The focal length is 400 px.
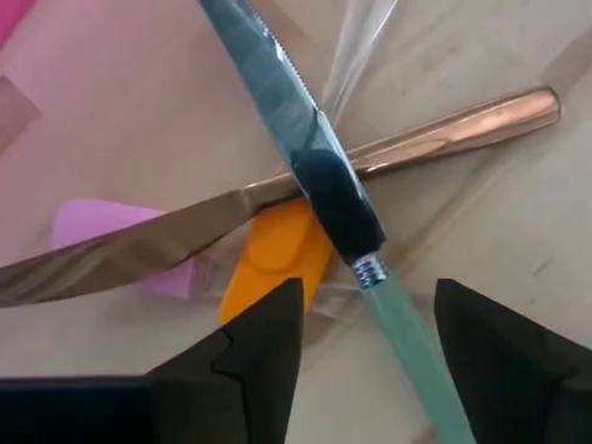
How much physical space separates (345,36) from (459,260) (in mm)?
94

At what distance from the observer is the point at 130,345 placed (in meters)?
0.169

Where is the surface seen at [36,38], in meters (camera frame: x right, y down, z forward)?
(-0.103, -0.073, 0.170)

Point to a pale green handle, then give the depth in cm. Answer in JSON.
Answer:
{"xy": [411, 352], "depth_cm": 14.2}

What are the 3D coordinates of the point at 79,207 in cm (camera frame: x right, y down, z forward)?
(-8.6, -0.6, 16.7)

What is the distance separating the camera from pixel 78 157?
0.169 metres

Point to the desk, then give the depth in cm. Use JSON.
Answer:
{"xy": [577, 247], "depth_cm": 13.6}

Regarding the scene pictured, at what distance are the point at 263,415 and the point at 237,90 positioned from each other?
0.122 m

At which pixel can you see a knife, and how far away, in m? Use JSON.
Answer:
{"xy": [305, 147], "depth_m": 0.129}

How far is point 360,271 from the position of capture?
0.136m

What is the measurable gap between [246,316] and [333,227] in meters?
0.058

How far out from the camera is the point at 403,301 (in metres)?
0.140

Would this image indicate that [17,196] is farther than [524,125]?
Yes

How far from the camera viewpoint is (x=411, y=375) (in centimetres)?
14.3

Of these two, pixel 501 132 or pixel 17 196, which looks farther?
pixel 17 196

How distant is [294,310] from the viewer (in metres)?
0.090

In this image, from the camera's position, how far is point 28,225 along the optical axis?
174 mm

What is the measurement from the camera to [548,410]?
5.6 cm

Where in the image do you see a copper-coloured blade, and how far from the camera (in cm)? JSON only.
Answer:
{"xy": [244, 196], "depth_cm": 14.4}

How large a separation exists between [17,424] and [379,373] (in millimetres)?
133
